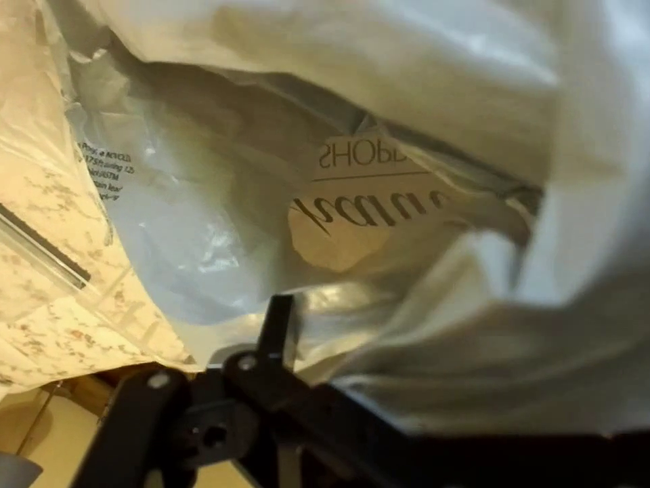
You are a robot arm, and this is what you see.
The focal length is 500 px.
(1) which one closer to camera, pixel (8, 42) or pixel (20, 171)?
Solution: pixel (8, 42)
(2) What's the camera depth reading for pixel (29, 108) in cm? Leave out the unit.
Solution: 36.2
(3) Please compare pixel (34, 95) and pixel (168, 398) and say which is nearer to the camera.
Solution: pixel (168, 398)
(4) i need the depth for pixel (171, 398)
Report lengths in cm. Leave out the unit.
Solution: 10.2
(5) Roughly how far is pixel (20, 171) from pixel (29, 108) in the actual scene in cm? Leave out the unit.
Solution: 44.5
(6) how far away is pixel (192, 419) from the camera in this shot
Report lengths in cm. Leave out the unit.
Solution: 11.0
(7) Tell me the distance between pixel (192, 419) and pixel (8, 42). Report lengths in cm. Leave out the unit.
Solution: 36.1
